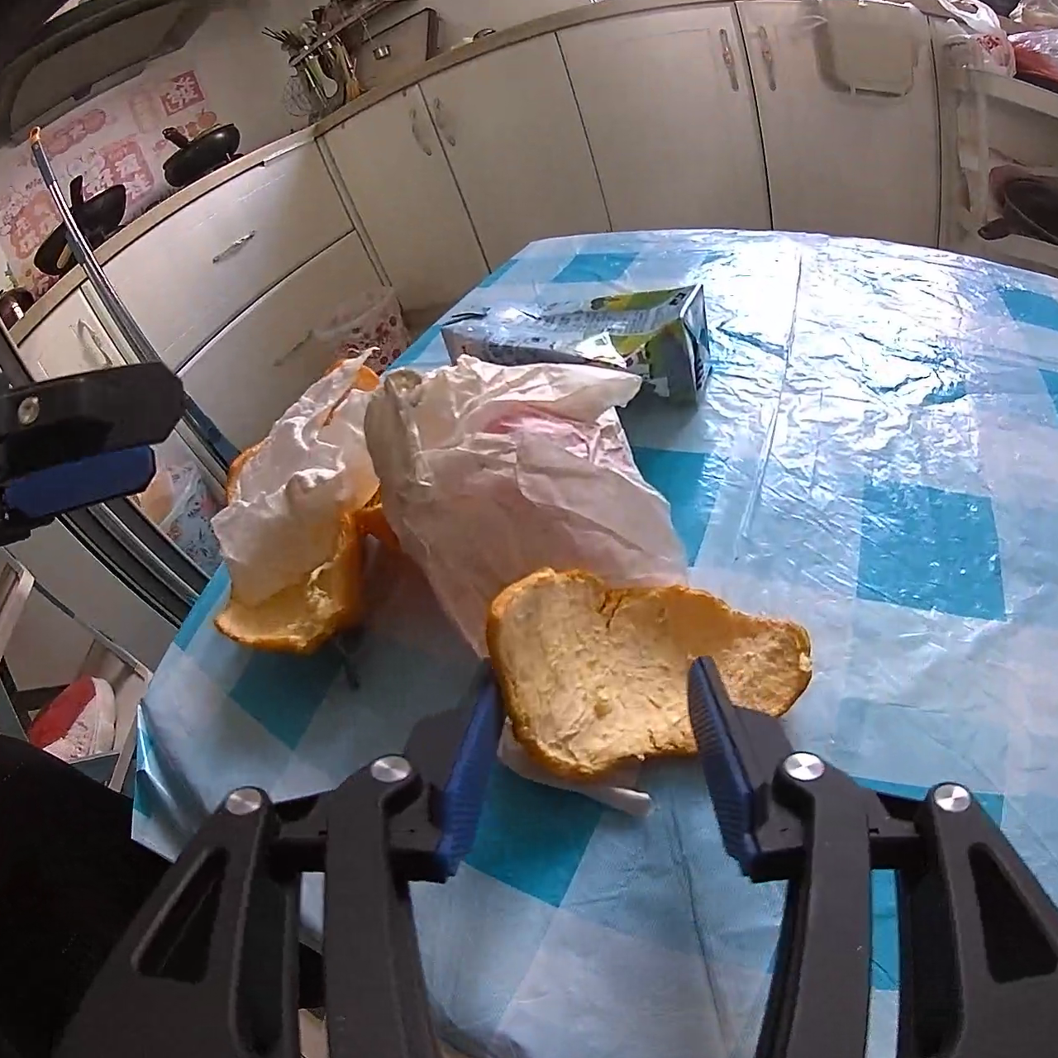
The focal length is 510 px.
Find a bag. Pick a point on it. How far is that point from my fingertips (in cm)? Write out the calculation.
Where the fingertips would meet: at (601, 689), depth ≈ 12.9 cm
Bag: at (507, 474), depth ≈ 13.8 cm
Forward = object depth − fingertip depth = 13.8 − 12.9 = 0.9 cm
Right of the fingertips ≈ -2.6 cm
Down from the fingertips ≈ -5.7 cm
Total distance = √(forward² + right² + down²) = √(0.9² + (-2.6)² + (-5.7)²) = 6.3 cm
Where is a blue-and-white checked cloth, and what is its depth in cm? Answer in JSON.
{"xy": [921, 462], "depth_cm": 17.3}
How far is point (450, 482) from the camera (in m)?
0.137
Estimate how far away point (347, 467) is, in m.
0.172
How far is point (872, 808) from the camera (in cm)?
6.8
